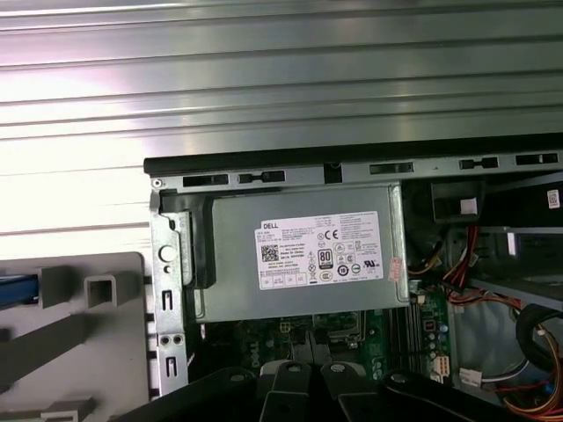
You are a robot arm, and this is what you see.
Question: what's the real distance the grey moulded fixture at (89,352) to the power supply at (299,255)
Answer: approximately 28.0 centimetres

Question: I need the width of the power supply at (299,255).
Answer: approximately 7.6 centimetres

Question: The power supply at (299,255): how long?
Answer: approximately 11.4 centimetres

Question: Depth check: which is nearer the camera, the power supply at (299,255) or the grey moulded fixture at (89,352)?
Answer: the power supply

